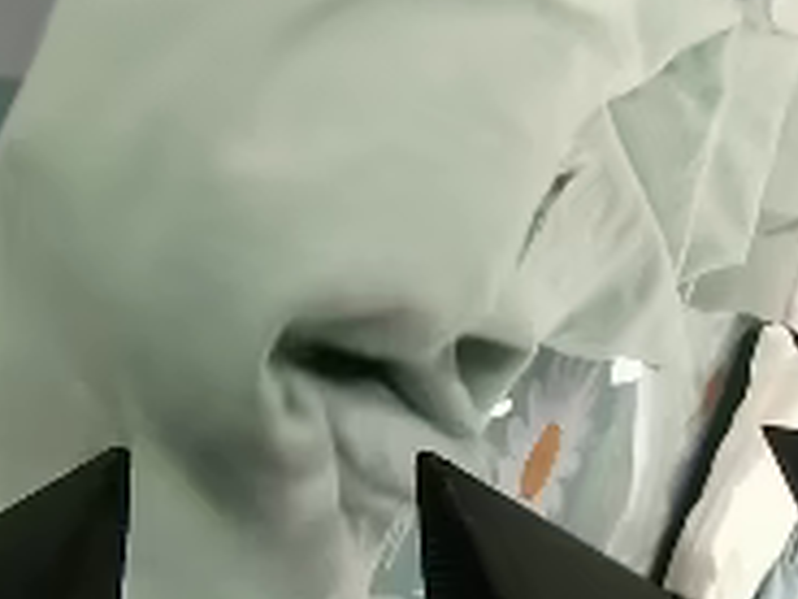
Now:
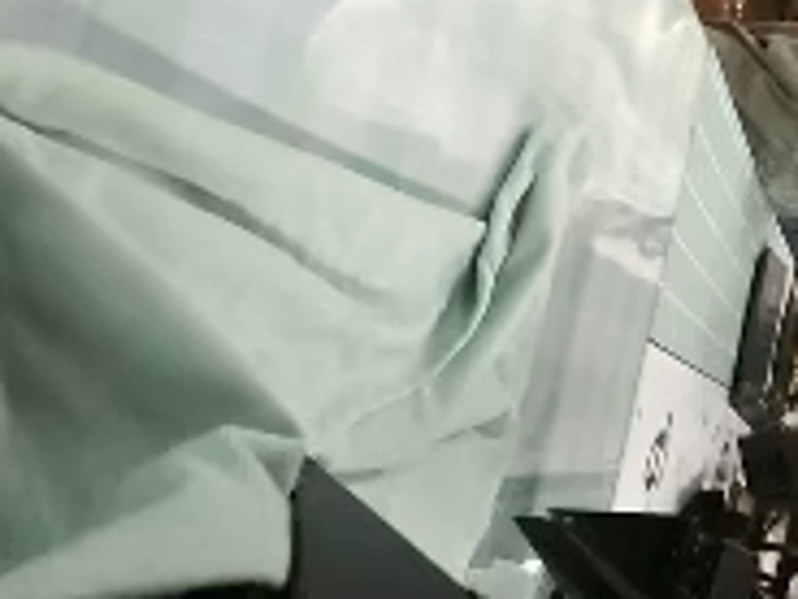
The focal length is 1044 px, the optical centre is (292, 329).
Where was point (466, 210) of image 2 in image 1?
out of view
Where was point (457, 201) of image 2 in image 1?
out of view
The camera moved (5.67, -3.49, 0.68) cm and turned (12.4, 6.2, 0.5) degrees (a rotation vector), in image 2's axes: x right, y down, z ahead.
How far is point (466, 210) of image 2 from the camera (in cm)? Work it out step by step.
In image 1: out of view, so can't triangulate
Estimated depth ≈ 49.2 cm
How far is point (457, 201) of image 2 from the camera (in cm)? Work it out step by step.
In image 1: out of view, so can't triangulate
Estimated depth ≈ 48.1 cm
